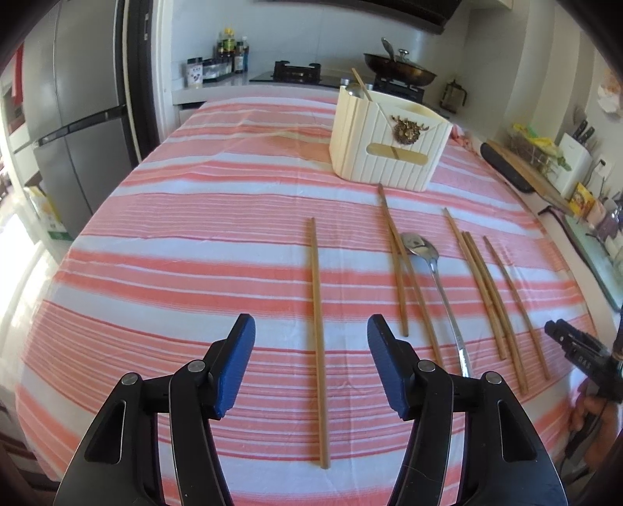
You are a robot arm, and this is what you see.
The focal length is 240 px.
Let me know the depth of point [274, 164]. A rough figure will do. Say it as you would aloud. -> Thirty-four centimetres
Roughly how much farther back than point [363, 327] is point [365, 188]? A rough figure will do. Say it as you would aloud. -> Fourteen centimetres
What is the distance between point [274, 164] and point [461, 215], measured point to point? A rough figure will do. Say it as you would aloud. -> Thirty centimetres
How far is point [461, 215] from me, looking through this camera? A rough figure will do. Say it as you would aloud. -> Thirty-two centimetres
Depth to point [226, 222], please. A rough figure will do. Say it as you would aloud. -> Twenty-five centimetres
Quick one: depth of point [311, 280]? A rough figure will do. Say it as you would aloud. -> Twenty-one centimetres
